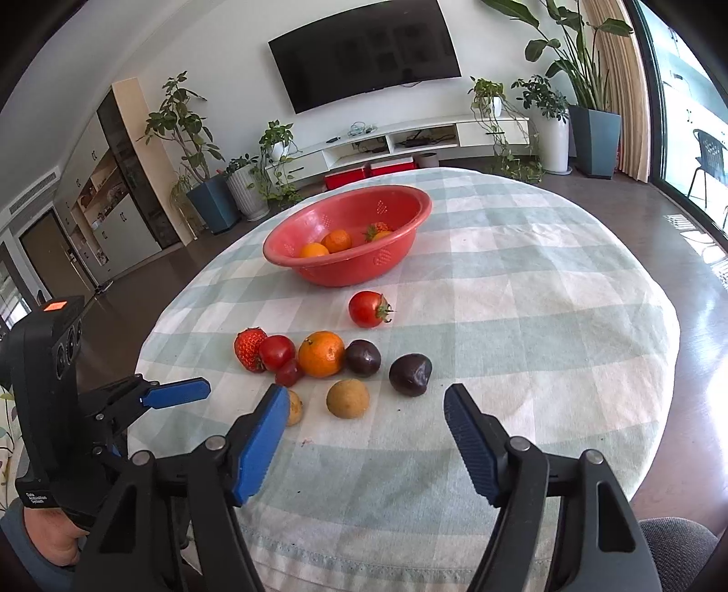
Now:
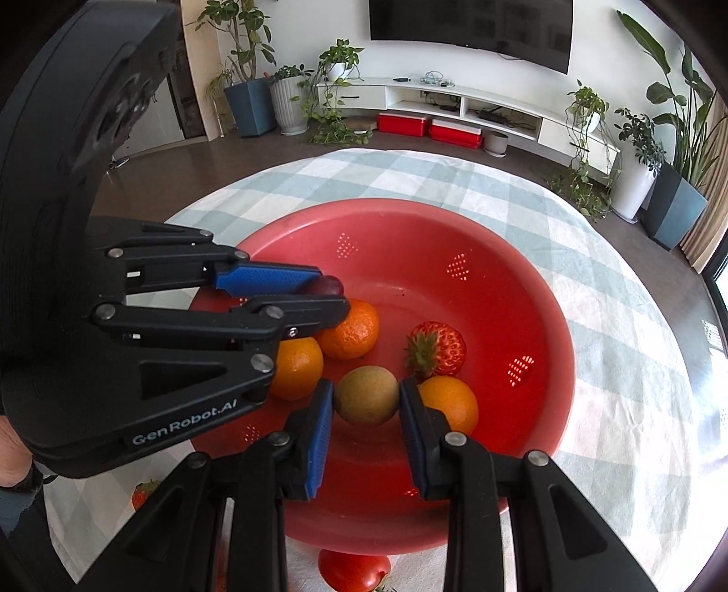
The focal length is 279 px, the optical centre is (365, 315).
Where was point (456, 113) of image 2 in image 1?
[387, 151]
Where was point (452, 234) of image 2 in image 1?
[372, 195]
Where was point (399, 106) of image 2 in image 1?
[339, 164]
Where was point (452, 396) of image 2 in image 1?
[385, 234]
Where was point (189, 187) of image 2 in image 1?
[183, 287]
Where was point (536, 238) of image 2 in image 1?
[434, 191]
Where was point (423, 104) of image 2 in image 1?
[358, 154]
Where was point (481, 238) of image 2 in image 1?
[384, 189]
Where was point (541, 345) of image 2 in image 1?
[417, 205]
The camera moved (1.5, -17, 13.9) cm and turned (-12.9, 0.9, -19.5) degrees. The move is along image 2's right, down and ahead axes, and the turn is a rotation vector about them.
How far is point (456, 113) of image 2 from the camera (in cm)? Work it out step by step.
In image 1: (387, 151)
Lens distortion: too large to triangulate
Depth: about 137.4 cm
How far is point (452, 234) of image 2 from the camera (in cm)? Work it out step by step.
In image 1: (372, 195)
Lens distortion: too large to triangulate
Depth: about 16.6 cm
